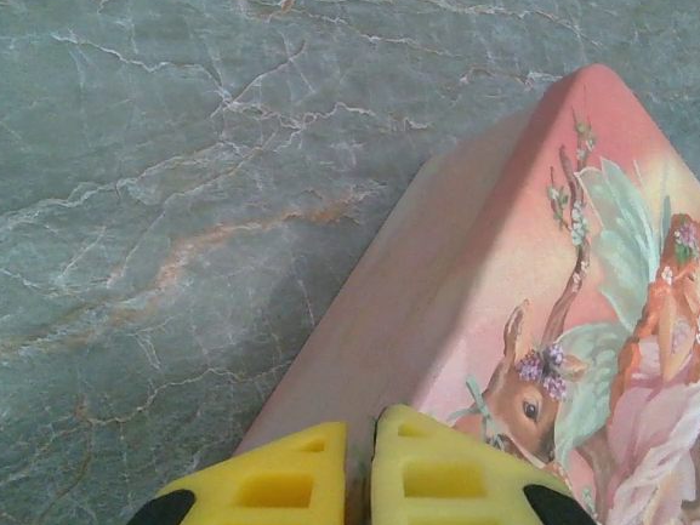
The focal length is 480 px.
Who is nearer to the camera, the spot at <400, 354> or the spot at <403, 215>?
the spot at <400, 354>
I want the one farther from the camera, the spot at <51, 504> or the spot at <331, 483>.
the spot at <51, 504>
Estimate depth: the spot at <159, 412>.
approximately 6.0 in
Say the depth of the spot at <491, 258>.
approximately 4.6 in
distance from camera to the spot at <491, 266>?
approximately 4.6 in
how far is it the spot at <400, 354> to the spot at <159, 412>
approximately 3.3 in
